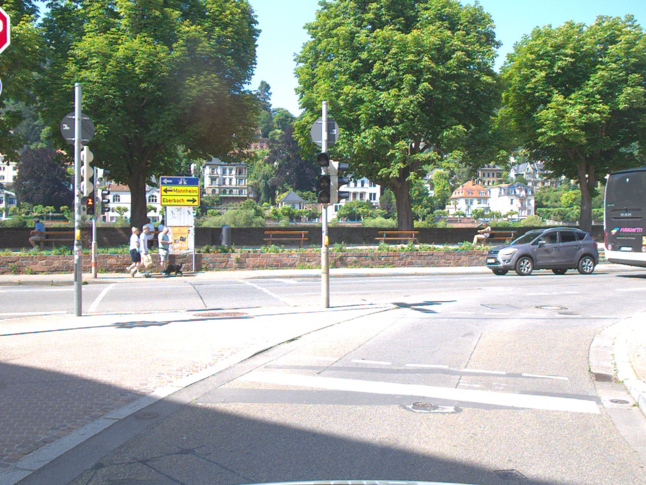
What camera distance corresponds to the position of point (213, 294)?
16.7 m

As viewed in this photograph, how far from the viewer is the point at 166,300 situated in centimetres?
1553

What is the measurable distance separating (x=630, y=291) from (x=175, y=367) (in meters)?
14.0

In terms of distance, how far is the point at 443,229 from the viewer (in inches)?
1583

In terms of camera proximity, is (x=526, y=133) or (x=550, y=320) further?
(x=526, y=133)

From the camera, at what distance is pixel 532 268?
23650 millimetres

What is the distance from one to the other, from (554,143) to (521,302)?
73.4 ft

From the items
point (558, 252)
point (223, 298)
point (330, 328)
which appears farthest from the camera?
point (558, 252)

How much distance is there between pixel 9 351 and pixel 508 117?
35864 millimetres

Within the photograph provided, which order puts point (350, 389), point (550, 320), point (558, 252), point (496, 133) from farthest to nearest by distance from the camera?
point (496, 133)
point (558, 252)
point (550, 320)
point (350, 389)

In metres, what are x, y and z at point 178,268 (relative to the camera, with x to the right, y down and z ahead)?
(-5.31, 0.92, 24.06)

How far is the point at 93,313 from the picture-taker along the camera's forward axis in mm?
13447

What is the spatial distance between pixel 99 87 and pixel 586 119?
25.1 metres

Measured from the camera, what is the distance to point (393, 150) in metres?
34.0

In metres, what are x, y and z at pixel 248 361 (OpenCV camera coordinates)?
(-0.93, 1.42, 8.18)

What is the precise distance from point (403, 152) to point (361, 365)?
25.8 meters

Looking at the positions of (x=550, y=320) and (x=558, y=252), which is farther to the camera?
(x=558, y=252)

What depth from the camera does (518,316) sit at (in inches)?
511

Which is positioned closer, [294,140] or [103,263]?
[103,263]

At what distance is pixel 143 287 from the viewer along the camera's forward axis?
773 inches

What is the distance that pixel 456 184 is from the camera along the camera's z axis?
3308cm

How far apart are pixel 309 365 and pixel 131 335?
3.20m

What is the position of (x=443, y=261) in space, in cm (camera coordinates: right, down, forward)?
(537, 79, 2885)
